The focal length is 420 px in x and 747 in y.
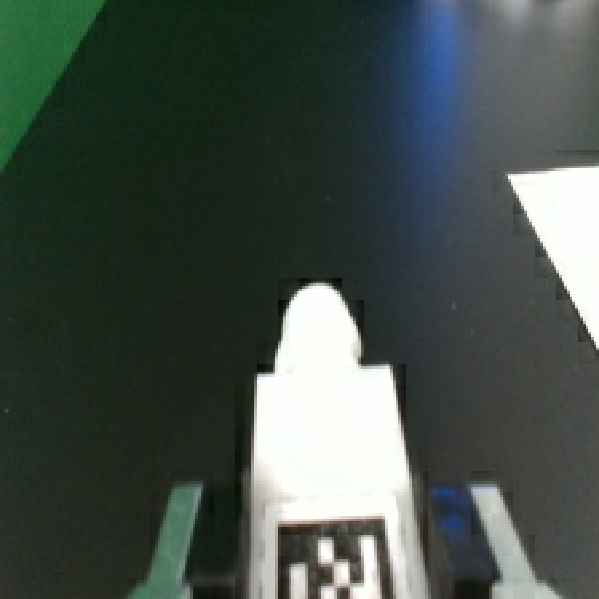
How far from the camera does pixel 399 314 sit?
0.15 meters

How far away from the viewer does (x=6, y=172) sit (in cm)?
21.3

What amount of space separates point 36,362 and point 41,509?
0.130 feet

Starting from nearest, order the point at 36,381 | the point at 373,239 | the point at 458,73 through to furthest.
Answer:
1. the point at 36,381
2. the point at 373,239
3. the point at 458,73

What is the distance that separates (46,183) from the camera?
0.21m

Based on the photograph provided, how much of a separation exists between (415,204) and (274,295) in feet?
0.23

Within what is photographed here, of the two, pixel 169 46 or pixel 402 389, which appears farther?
pixel 169 46

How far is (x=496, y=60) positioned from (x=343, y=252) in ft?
0.52

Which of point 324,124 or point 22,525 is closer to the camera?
point 22,525

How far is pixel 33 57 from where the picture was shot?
0.814ft

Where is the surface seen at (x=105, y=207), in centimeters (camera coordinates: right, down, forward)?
(-9.0, -2.2, 19.3)

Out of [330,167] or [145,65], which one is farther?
[145,65]

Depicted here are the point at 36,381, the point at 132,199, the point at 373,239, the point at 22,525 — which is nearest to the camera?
the point at 22,525

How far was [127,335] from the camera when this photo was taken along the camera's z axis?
15.0 centimetres

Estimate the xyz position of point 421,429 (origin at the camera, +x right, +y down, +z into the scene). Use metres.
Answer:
(0.035, 0.023, 0.126)

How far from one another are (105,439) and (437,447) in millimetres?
99

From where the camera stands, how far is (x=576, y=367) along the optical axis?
0.449 feet

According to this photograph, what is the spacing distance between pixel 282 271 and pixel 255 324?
21 millimetres

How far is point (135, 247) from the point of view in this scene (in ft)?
0.58

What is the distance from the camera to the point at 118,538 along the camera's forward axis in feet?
0.37

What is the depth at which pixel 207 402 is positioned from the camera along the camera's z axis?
134mm

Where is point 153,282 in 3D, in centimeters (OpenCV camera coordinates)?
(-5.8, -0.3, 16.5)

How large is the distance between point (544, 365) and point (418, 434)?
0.153ft
